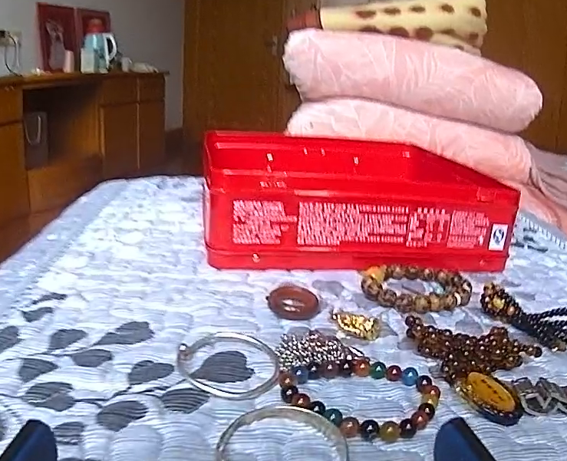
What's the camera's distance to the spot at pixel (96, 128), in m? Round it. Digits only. 2.29
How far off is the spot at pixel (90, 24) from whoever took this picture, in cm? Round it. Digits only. 274
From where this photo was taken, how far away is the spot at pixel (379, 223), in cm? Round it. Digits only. 33
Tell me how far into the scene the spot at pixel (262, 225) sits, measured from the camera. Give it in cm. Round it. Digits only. 31
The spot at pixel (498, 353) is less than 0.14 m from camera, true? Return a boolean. False
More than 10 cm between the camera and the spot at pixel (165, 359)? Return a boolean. True
